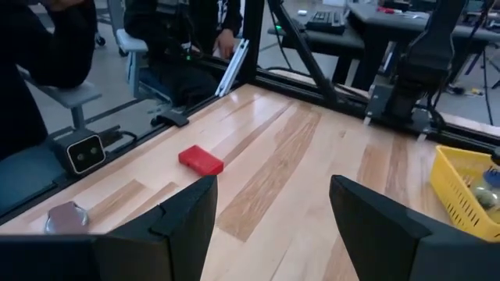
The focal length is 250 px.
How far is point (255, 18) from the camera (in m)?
0.58
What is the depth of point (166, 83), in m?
1.32
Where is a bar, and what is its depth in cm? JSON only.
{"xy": [66, 217], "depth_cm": 26.7}
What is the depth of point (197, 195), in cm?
8.2
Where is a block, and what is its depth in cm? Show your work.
Pixel: (201, 159)
Opposite edges: (184, 150), (219, 173)
Size in pixels = √((219 - 184)² + (173 - 150)²) = 42 px
Real size ≈ 6.5 cm
Depth = focal length × real size / size in pixels = 250 × 6.5 / 42 = 38.7 cm
